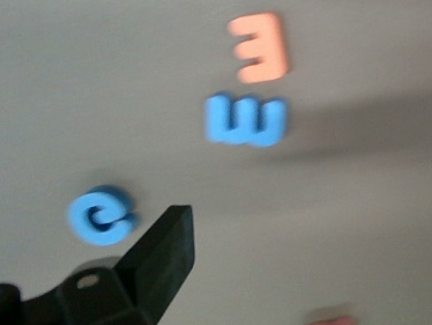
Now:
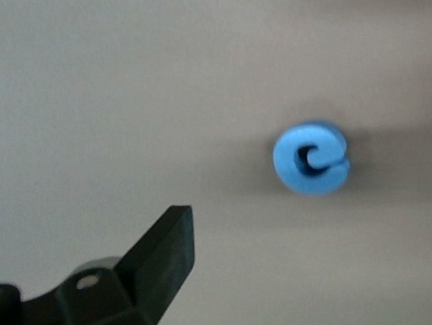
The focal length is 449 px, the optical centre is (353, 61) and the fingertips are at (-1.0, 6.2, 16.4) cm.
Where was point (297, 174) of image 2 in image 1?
[88, 230]
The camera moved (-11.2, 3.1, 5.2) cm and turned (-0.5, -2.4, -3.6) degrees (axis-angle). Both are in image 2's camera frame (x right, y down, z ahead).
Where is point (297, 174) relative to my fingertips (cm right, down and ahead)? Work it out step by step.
In image 1: (88, 230)
Lens distortion: small
Corrected for the turn = (88, 230) rotated by (0.5, 2.4, 3.6) degrees = (104, 206)
Shift in x = 104 - 297 = -193 px
Pixels from centre = 104 - 353 = -249 px
Depth = (focal length * move right - pixels from centre * move ahead) / shift = (449 * (-11.2) - (-249) * 5.2) / (-193) = (-5028.8 - (-1294.8)) / (-193) = -3734 / (-193) = 19.3 cm
Right of the camera = (x - centre x) * depth / focal length = (297 - 353) * 19.3 / 449 = -2.4 cm
Down from the camera = (y - centre y) * depth / focal length = (174 - 61) * 19.3 / 449 = 4.9 cm
Offset = (right, down, depth) - fingertips = (-2.4, 4.9, 19.3) - (-1.0, 6.2, 16.4) = (-1.4, -1.3, 2.9) cm
Between the fingers? no
